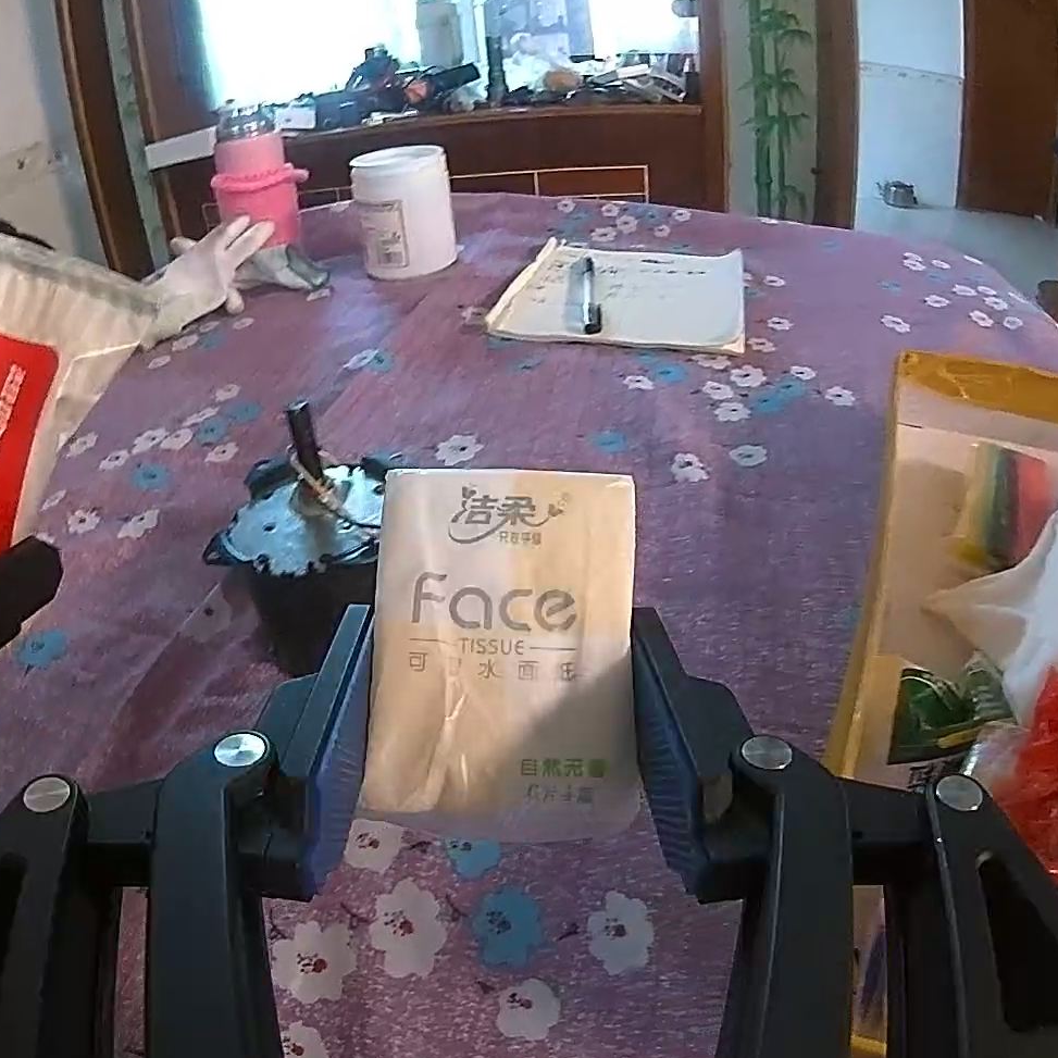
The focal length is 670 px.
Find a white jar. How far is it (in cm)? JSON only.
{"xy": [403, 224], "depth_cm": 53.9}
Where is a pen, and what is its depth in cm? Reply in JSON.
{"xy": [592, 312], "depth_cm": 44.5}
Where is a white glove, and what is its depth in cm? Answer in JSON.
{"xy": [212, 265], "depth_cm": 51.9}
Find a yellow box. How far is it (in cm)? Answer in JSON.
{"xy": [942, 394], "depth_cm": 29.2}
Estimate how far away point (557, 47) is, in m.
1.139
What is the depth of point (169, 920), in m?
0.046
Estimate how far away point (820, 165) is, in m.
1.144
